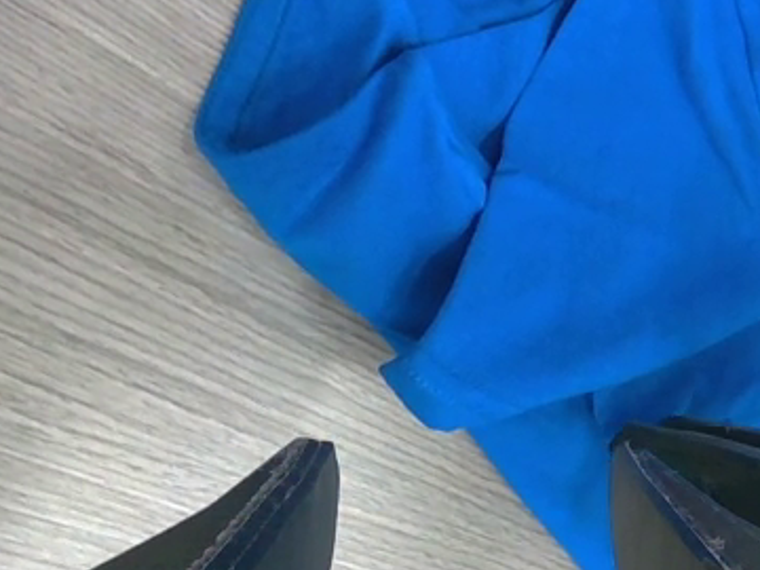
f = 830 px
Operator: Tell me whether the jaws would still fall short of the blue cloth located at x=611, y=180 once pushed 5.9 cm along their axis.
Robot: yes
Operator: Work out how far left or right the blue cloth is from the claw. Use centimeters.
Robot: Approximately 4.3 cm right.
